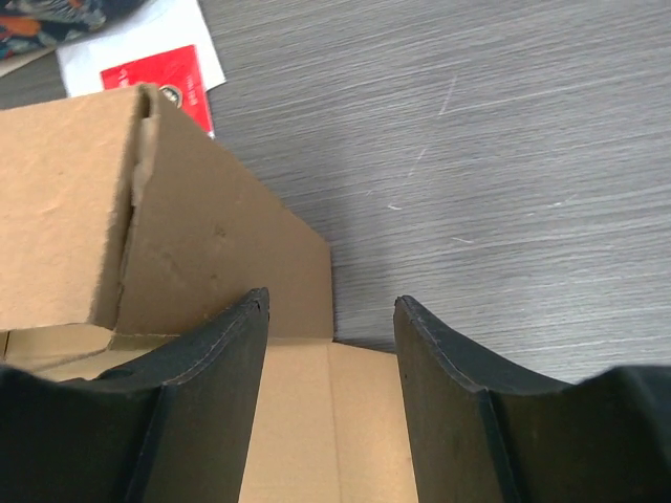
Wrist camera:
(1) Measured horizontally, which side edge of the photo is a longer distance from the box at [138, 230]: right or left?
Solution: right
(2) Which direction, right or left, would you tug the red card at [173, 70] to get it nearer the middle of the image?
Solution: right
